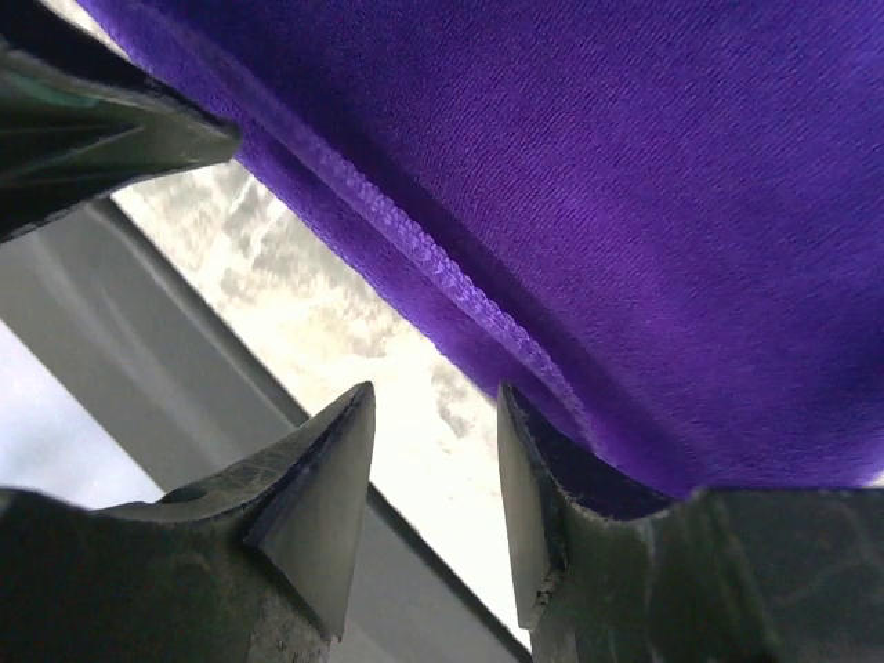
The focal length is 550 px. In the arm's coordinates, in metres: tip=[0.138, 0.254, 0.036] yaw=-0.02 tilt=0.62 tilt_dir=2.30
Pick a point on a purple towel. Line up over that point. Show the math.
Purple towel: pixel (615, 199)
Going straight down, the gripper lands at: (464, 365)
Offset right in the image ≈ 0.039 m
Offset up in the image ≈ 0.053 m
Image right, in the arm's axes = (cos(yaw), sin(yaw)) = (cos(-0.02), sin(-0.02)) = (1.000, -0.020)
Image up, in the arm's axes = (-sin(yaw), cos(yaw)) = (0.020, 1.000)
Move = offset right × image right + offset up × image up = 0.039 × (1.000, -0.020) + 0.053 × (0.020, 1.000) = (0.040, 0.052) m
Target = tip + move = (0.138, 0.254) + (0.040, 0.052) = (0.178, 0.306) m
Distance to move = √(0.040² + 0.052²) = 0.066 m
Lined up before moving (within 0.02 m)? 0.066 ≥ 0.02, so no
